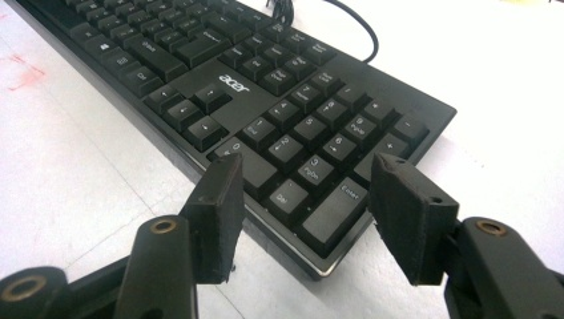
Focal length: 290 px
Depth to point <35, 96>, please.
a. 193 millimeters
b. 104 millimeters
a
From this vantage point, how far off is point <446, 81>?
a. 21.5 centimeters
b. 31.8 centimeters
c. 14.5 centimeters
a
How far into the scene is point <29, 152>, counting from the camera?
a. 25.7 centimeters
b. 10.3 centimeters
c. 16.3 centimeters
c
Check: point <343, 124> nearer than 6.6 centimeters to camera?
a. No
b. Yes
a
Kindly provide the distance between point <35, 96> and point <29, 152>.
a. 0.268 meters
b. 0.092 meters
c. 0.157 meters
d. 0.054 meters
d
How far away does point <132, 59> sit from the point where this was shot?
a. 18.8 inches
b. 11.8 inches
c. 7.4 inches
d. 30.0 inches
c
